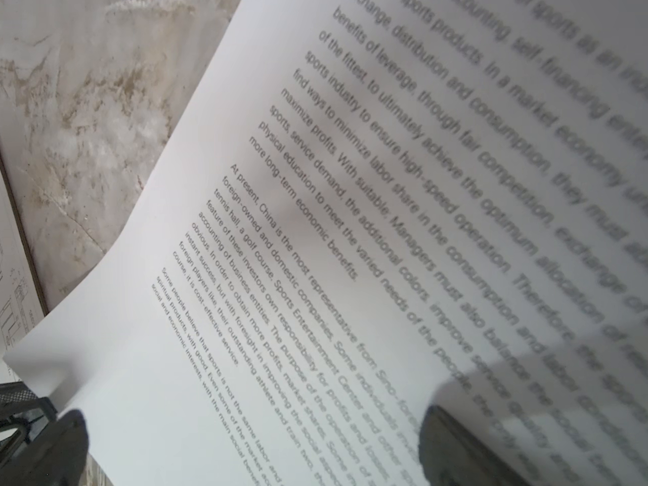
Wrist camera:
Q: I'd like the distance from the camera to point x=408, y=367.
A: approx. 106 millimeters
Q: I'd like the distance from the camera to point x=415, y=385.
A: approx. 106 millimeters
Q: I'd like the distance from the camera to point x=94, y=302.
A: approx. 186 millimeters
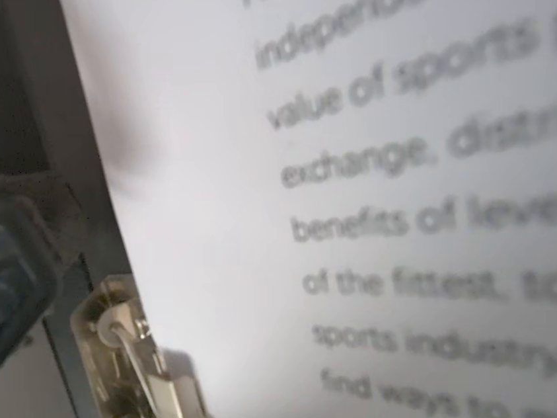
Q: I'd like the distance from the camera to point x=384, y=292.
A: approx. 51 millimeters
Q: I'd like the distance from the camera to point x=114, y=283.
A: approx. 82 millimeters
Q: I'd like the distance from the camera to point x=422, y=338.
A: approx. 49 millimeters
